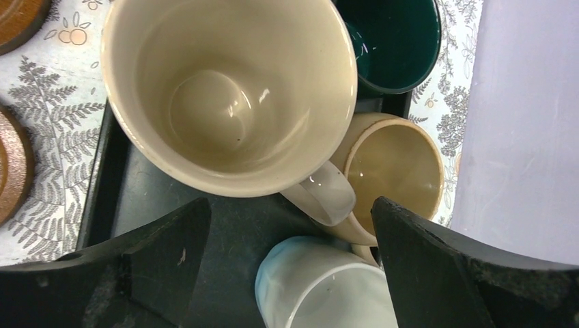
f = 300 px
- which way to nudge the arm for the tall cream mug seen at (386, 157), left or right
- right
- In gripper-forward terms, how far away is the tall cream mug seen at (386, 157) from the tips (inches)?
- approximately 3.4 inches
